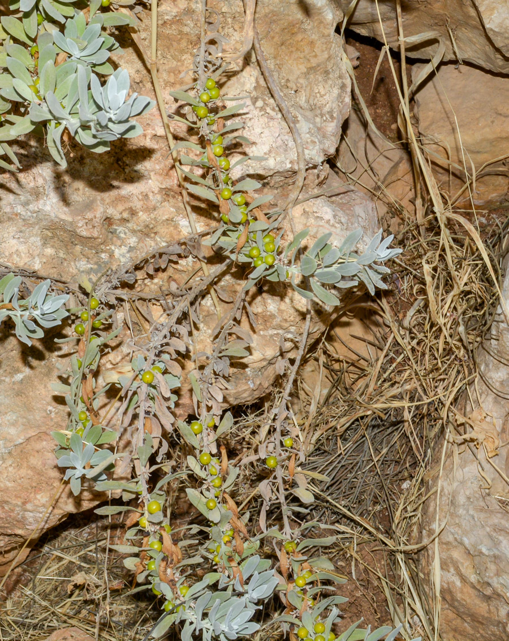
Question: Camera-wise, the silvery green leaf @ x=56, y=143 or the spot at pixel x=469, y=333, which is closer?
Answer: silvery green leaf @ x=56, y=143

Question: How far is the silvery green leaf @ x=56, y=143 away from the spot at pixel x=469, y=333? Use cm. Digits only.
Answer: 34.1

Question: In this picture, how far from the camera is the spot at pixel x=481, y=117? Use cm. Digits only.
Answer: 69.9

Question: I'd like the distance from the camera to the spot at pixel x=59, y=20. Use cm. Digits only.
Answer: 53.7

